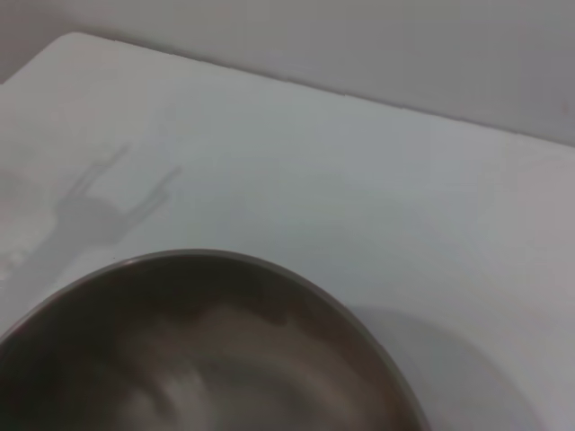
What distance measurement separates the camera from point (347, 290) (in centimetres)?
37.2

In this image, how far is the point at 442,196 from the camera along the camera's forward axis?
0.408 metres

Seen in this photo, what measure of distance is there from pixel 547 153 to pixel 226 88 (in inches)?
11.37

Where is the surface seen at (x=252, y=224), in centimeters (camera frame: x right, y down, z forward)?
(-3.1, 0.6, 41.8)

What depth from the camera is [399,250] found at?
385 millimetres

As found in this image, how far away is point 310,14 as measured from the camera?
0.418 m

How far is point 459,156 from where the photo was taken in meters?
0.430

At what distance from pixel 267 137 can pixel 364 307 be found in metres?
0.185

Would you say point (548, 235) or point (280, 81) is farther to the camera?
point (280, 81)

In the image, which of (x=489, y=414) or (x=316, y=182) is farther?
(x=316, y=182)

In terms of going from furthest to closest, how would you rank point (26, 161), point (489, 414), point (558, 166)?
point (26, 161)
point (558, 166)
point (489, 414)

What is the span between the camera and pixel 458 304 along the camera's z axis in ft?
1.160

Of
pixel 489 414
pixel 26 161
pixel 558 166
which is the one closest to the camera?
pixel 489 414

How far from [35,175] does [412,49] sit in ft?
1.112

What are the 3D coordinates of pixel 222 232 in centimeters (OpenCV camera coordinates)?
(-5.5, 1.2, 41.7)

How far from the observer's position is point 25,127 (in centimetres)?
53.3

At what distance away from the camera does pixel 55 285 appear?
0.408m

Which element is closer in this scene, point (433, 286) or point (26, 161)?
point (433, 286)

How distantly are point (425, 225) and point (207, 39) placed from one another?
0.274 metres

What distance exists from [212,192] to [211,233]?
4.2 centimetres

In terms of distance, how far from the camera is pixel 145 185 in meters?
0.460

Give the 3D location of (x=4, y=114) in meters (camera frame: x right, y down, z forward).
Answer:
(-0.290, -0.103, 0.551)

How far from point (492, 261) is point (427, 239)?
4.6cm
